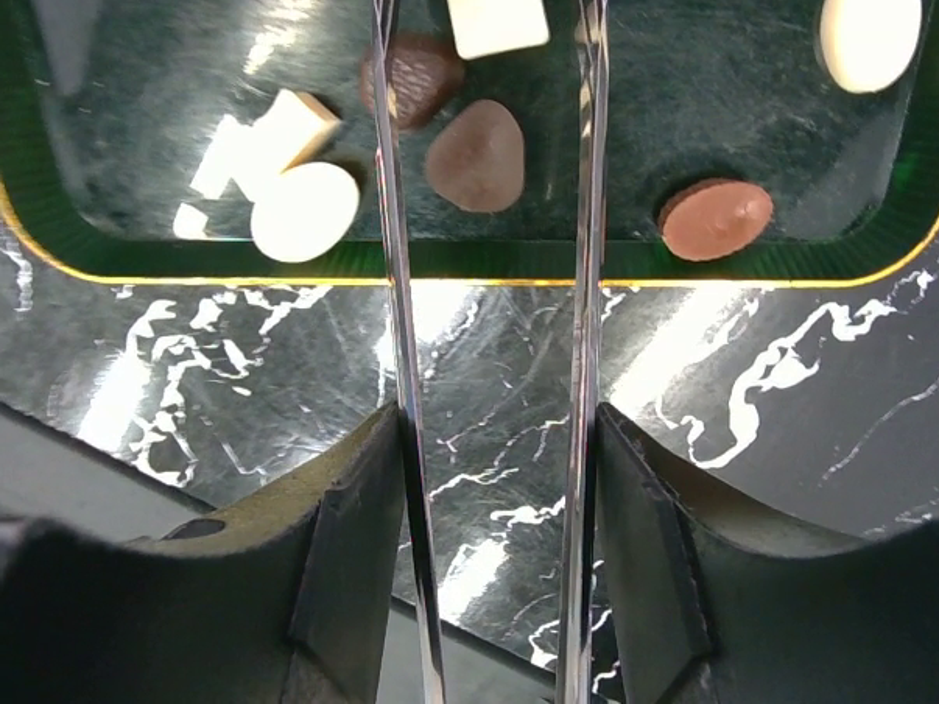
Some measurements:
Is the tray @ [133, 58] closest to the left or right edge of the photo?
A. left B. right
A
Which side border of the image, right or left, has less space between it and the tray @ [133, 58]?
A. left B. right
A
